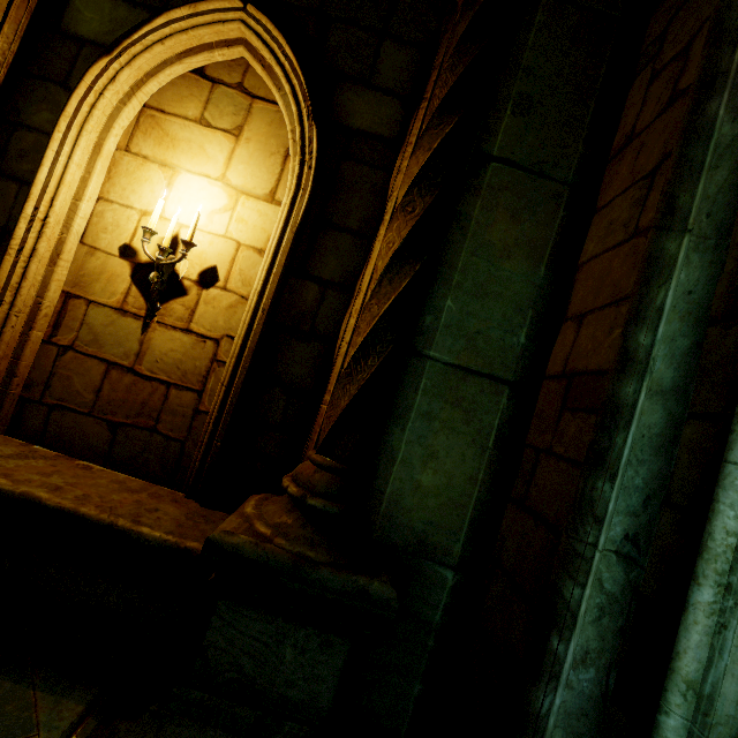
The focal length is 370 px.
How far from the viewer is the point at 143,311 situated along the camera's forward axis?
10.4 feet

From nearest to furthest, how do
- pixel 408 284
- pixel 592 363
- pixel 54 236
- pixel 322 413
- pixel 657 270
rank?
pixel 657 270 < pixel 592 363 < pixel 408 284 < pixel 322 413 < pixel 54 236

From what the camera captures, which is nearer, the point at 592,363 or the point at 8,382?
the point at 592,363

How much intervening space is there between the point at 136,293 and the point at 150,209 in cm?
75

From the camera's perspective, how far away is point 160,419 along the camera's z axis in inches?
123

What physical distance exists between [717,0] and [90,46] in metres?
4.24

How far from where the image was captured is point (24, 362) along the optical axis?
10.0ft

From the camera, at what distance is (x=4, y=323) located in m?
2.92

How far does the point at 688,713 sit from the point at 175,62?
493 cm

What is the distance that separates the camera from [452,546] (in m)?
2.32

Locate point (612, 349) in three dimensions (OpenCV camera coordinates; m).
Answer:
(1.10, -0.09, 1.67)

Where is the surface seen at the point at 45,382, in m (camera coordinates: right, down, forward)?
(-2.73, 0.11, 3.11)

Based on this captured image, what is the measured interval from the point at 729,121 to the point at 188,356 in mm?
3548

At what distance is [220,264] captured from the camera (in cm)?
319

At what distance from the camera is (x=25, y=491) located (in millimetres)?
2260

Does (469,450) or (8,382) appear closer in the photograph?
(469,450)

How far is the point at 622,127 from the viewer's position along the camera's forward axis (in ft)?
7.45

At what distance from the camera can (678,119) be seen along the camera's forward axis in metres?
1.73

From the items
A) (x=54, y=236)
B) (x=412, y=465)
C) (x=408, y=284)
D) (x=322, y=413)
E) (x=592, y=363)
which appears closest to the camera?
(x=592, y=363)

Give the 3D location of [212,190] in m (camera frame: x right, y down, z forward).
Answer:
(-1.37, -1.56, 3.23)

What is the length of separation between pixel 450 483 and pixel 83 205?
12.1 ft

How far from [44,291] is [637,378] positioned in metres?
4.15

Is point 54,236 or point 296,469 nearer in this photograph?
point 296,469
